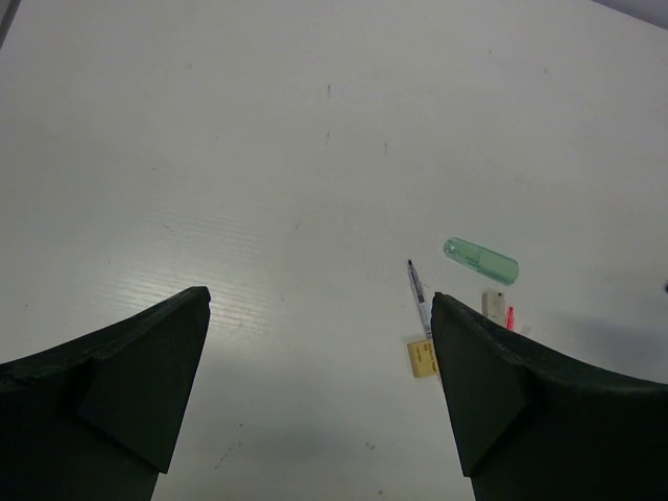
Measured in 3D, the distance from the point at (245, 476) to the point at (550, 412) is 0.330 m.
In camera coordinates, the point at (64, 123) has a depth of 0.358 m.
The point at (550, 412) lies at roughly 0.067 m from the camera.
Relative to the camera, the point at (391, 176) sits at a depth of 0.430 m.
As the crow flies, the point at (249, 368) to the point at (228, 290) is 0.071 m.
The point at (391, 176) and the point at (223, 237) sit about 0.183 m from each other.
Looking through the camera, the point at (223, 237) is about 0.373 m away.
